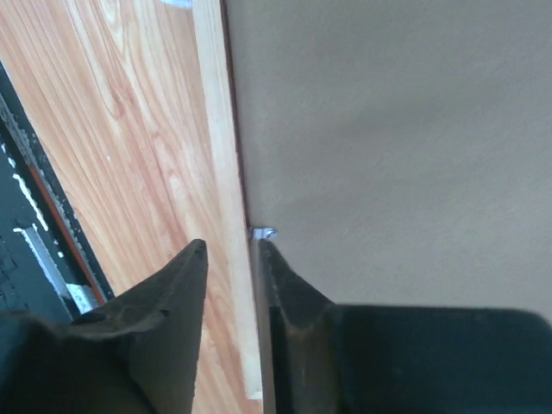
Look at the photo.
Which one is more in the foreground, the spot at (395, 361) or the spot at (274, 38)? spot at (395, 361)
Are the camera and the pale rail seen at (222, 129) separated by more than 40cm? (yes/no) No.
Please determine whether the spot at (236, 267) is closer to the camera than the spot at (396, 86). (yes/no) No.
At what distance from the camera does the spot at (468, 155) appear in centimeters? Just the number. 22.4
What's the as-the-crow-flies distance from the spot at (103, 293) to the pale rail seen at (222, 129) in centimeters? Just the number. 15.4
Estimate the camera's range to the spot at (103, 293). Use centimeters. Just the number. 26.5
